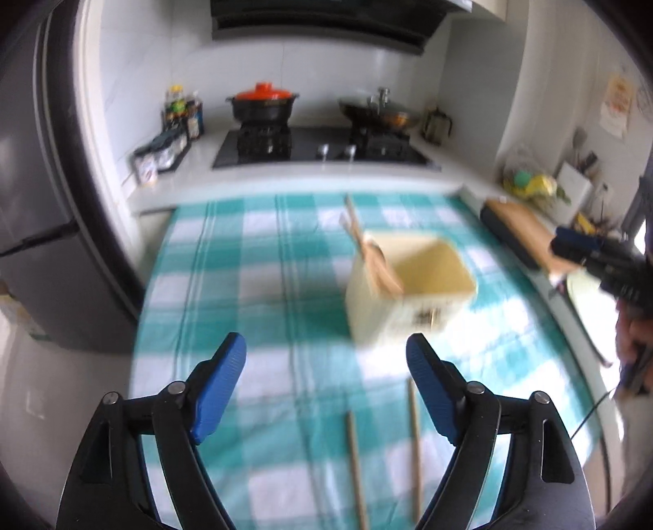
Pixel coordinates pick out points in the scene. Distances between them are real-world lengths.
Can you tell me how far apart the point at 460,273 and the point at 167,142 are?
0.820m

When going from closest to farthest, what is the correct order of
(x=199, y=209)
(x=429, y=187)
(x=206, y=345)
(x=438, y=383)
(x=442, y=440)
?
(x=438, y=383), (x=442, y=440), (x=206, y=345), (x=199, y=209), (x=429, y=187)

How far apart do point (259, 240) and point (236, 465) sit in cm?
42.1

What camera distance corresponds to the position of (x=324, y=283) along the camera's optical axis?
45.3 centimetres

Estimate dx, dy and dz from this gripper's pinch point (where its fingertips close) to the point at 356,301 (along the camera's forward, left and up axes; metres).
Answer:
(0.234, -0.046, -0.011)

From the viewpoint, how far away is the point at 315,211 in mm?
606

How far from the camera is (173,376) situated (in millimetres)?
300

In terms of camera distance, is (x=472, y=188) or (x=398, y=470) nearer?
(x=398, y=470)

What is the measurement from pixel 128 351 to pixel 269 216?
104.4cm

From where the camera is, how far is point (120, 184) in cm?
47.0

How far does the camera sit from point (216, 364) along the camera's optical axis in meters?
0.088

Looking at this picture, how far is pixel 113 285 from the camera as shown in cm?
62.3

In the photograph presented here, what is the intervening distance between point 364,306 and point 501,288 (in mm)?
396

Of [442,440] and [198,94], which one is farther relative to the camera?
[198,94]

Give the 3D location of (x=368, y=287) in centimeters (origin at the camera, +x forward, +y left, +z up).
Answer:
(30.4, -5.3, -2.2)

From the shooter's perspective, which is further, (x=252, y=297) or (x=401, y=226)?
(x=401, y=226)

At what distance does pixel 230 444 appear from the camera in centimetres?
25.0

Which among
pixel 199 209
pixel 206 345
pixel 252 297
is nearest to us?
pixel 206 345

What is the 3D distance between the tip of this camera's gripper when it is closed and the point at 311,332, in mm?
261

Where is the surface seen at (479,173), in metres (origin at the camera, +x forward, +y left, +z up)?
(0.845, -0.639, 0.397)

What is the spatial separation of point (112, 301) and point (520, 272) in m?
1.306

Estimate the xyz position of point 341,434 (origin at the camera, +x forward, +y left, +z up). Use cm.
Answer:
(27.8, -2.2, -21.5)

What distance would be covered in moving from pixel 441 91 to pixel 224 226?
48.01 inches

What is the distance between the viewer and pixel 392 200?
669 millimetres

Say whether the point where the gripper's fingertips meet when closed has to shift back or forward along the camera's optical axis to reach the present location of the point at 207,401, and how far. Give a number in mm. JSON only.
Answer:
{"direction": "back", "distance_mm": 58}

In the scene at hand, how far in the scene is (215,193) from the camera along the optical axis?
585mm

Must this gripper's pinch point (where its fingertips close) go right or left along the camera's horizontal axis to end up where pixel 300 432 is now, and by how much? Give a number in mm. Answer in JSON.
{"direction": "left", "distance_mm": 30}
